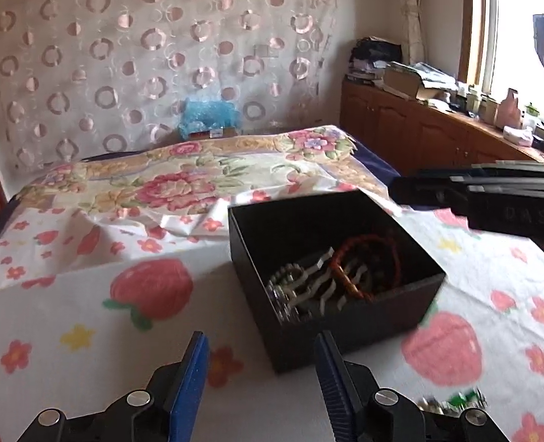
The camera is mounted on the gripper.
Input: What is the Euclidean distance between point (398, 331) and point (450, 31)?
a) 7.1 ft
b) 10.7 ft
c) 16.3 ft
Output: a
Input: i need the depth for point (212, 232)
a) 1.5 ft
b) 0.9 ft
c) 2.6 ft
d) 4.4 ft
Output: c
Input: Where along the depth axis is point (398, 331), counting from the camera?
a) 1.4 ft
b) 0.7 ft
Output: b
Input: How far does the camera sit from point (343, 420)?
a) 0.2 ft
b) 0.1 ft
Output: a
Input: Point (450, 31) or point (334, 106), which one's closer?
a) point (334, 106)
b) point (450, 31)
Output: b
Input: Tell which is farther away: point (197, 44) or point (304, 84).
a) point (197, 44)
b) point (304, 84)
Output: b
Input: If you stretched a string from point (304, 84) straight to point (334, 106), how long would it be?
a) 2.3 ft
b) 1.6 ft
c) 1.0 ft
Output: c
